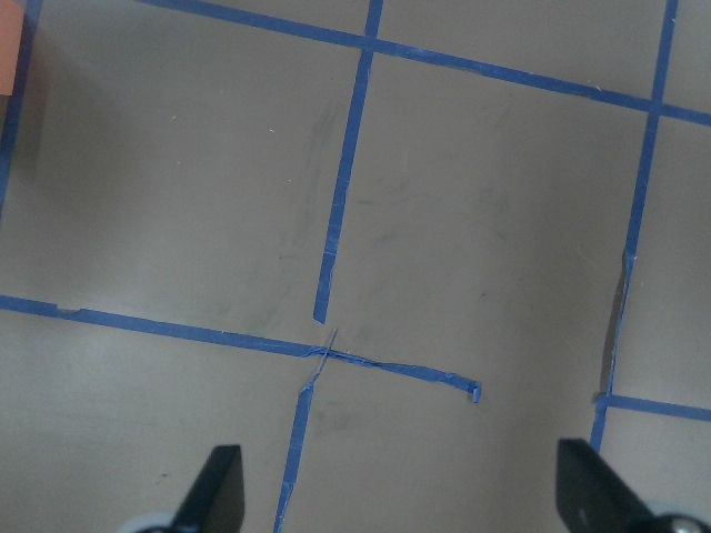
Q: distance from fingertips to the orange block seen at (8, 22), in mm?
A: 394
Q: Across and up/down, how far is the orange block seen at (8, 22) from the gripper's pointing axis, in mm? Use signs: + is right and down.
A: -256, -205
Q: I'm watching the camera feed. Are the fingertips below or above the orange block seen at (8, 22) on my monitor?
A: below
